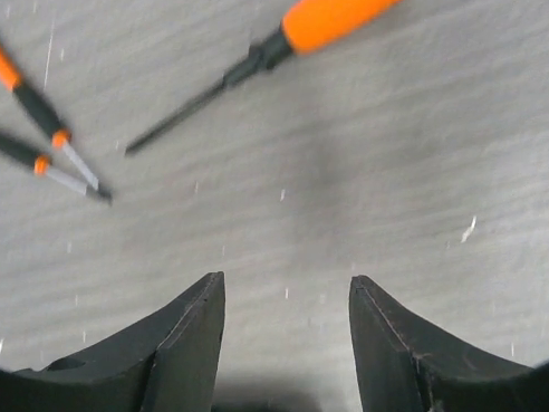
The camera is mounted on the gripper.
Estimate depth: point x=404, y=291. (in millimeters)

Close to 236 mm.

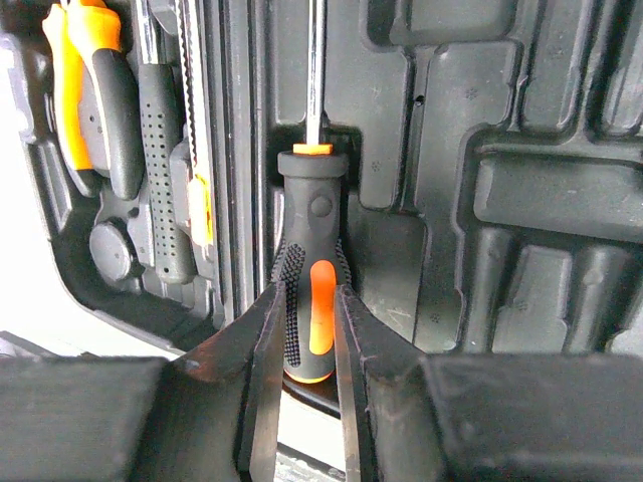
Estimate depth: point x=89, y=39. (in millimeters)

Close to 174 mm.

